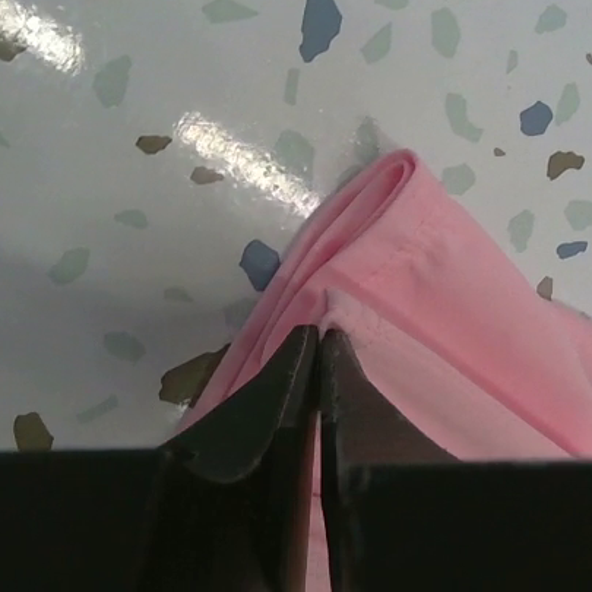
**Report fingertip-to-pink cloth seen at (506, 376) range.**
The pink cloth seen at (506, 376) is 0.089 meters away.

